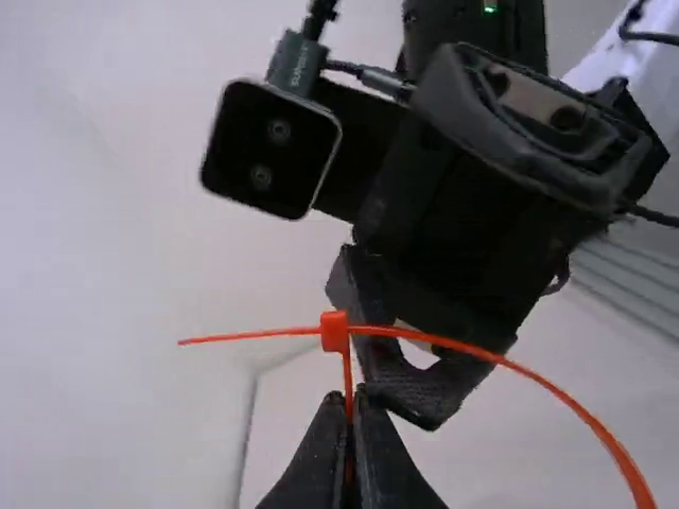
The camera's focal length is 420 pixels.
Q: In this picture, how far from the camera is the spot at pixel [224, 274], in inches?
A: 35.5 in
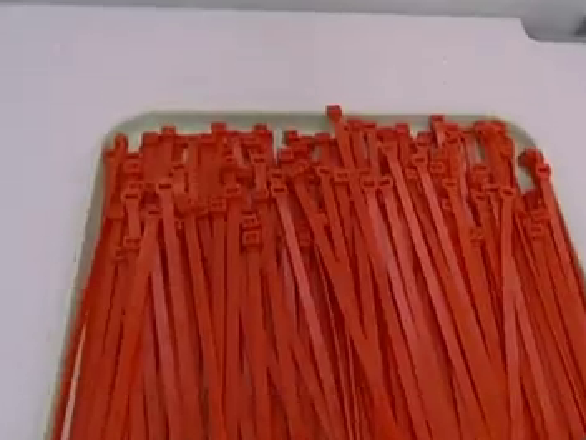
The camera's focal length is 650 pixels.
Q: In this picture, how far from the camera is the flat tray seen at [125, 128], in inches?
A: 15.7 in
